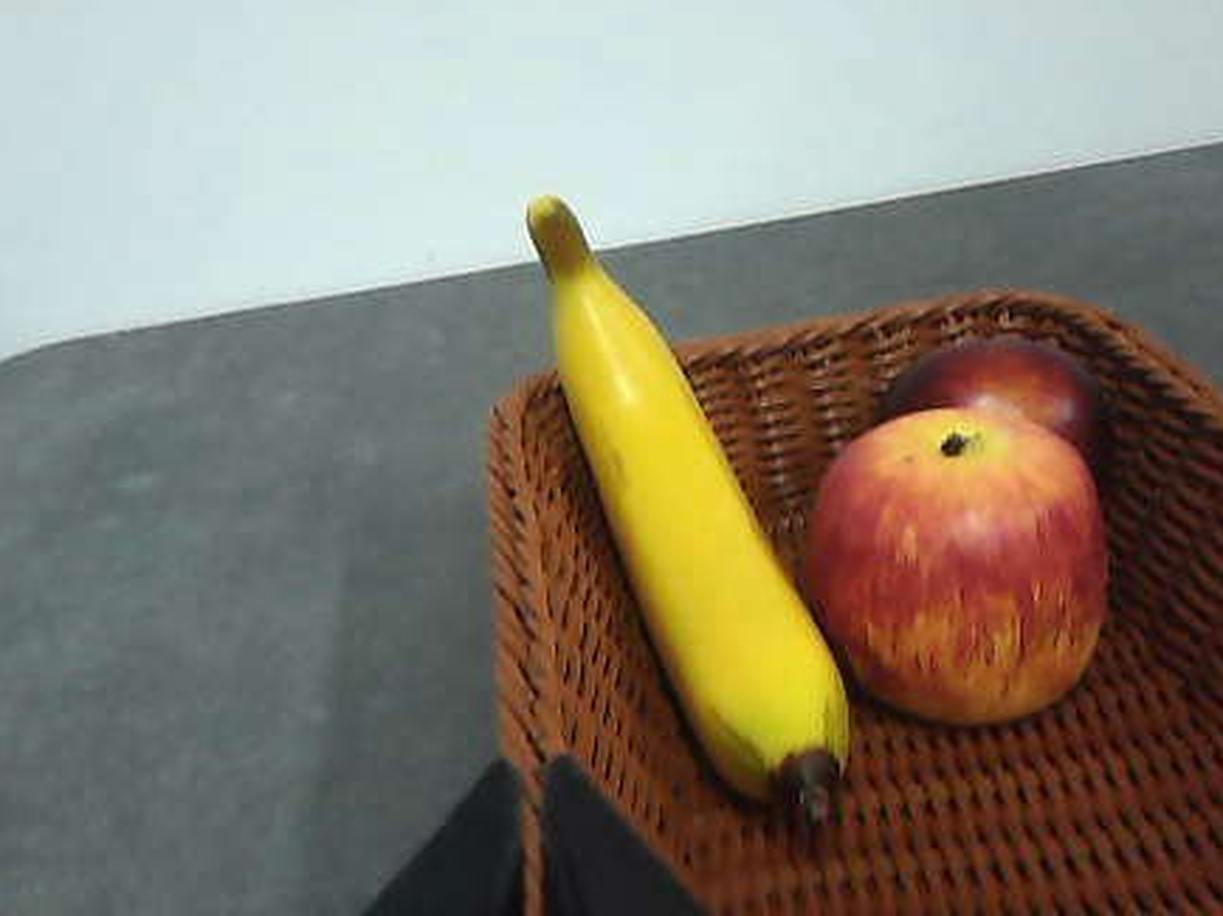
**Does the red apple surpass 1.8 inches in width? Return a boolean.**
True

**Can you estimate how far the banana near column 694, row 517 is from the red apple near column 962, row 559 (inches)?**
I'd say 2.9 inches.

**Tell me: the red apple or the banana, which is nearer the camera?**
The red apple is closer.

